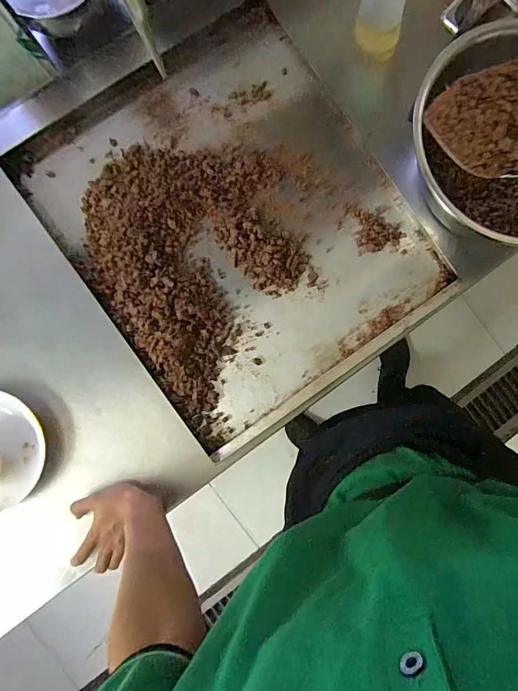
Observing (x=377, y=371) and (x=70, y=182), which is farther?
(x=377, y=371)

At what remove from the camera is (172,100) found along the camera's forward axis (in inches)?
29.39

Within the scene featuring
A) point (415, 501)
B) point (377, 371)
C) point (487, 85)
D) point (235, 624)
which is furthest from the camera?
point (377, 371)

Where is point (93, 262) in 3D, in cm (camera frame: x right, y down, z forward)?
(-25.4, -13.6, 73.5)

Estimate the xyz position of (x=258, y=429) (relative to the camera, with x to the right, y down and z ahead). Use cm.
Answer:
(1.1, 13.9, 67.1)

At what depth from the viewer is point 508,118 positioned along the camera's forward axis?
400 millimetres

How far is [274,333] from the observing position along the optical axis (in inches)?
27.44

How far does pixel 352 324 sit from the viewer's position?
0.676 m

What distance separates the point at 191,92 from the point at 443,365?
1.249m

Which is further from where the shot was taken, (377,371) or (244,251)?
(377,371)

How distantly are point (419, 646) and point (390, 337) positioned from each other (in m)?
0.486

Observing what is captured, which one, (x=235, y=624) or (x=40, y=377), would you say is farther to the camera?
(x=40, y=377)

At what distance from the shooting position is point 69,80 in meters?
0.853

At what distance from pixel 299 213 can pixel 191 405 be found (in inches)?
14.83

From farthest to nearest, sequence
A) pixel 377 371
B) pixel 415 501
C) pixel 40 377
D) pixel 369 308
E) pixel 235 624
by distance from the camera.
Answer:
pixel 377 371 → pixel 40 377 → pixel 369 308 → pixel 415 501 → pixel 235 624

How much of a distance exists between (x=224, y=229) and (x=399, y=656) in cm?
64.0

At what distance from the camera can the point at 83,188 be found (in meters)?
0.755

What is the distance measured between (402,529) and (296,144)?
2.130ft

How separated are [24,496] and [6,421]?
0.403ft

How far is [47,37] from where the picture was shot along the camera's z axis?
0.796m

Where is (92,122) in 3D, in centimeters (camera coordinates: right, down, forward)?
(-26.6, -38.1, 76.7)

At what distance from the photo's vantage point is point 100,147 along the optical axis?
764 mm

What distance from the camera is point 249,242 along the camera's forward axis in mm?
698
